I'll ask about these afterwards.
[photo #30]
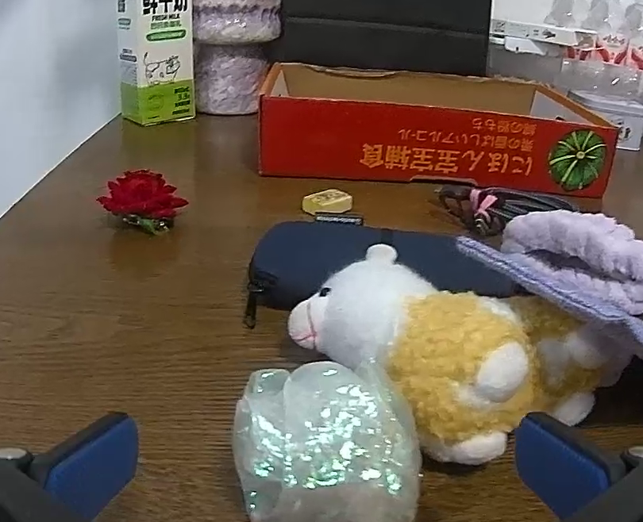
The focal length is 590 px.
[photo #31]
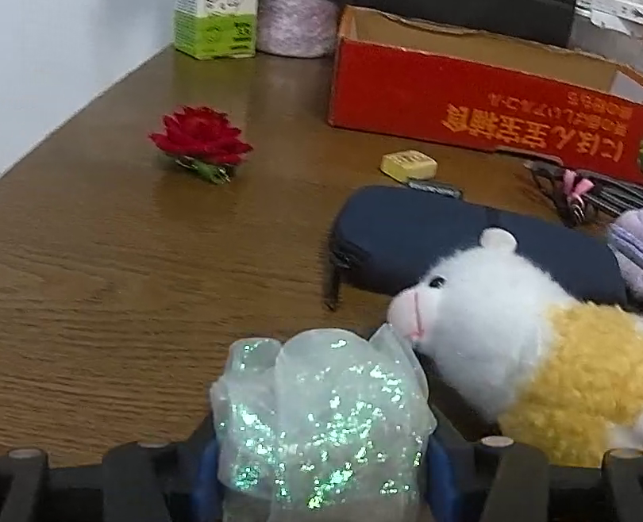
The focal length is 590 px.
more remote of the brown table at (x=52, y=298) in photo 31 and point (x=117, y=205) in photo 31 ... point (x=117, y=205) in photo 31
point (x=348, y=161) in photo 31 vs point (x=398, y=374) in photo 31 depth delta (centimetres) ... 26.8
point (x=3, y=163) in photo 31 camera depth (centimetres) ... 86.0
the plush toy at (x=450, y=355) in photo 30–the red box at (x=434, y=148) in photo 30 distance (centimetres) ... 32.6
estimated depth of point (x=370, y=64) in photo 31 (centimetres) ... 41.7
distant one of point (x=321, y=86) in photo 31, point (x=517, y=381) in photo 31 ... point (x=321, y=86) in photo 31
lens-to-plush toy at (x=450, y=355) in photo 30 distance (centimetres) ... 19.4
